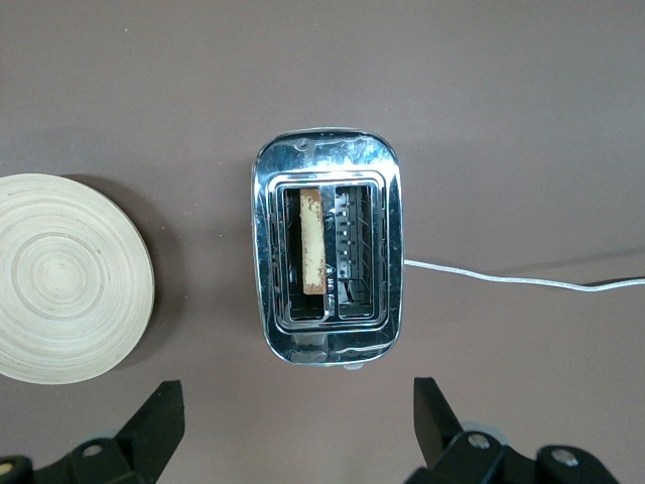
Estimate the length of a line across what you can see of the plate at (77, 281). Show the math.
True size ≈ 29.4 cm
Edge pixels: (77, 182), (77, 381)
Apparent size = 381 - 182 = 199 px
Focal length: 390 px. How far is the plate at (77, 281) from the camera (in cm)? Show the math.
Distance from the camera = focal length * true size / apparent size = 390 * 29.4 / 199 = 57.6 cm
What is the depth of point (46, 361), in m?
0.575
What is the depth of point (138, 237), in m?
0.545
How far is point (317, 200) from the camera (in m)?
0.401
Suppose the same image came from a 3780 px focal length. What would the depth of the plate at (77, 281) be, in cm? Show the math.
Distance from the camera = focal length * true size / apparent size = 3780 * 29.4 / 199 = 558.5 cm
